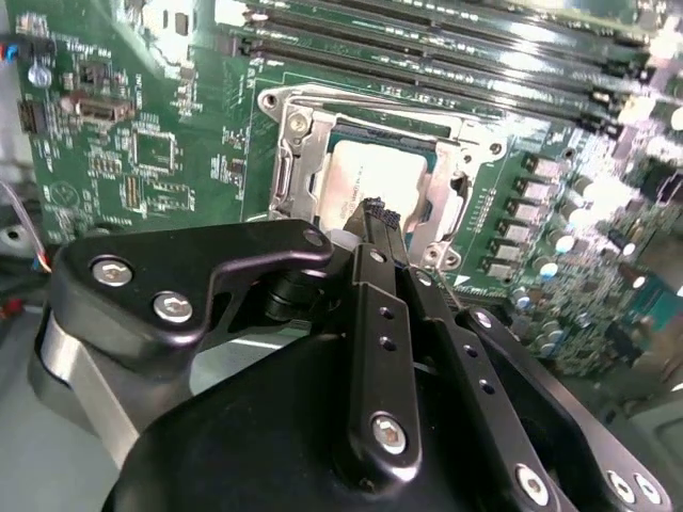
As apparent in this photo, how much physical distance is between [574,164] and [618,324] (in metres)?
0.10

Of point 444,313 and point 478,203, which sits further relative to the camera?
point 478,203

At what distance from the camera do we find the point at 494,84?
161mm

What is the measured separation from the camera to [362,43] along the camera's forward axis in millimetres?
152

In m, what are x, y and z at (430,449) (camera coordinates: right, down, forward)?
(0.016, 0.034, 0.073)

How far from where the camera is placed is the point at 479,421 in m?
0.07

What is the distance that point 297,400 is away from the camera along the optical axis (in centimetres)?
7.1

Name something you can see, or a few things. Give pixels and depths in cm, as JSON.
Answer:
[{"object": "cpu", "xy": [363, 176], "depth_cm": 17.3}]

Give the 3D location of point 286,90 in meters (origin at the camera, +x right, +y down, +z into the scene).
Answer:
(-0.021, -0.062, 0.162)

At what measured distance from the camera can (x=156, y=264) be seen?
7.8 centimetres

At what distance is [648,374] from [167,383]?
0.770ft

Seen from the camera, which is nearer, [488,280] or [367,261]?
[367,261]

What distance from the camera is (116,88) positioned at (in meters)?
0.16

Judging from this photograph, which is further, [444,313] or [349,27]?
[349,27]

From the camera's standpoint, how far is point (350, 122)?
0.543ft

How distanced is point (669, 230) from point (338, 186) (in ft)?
0.51

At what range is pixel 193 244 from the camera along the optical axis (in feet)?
0.29

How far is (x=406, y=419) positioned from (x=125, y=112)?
15.7 centimetres
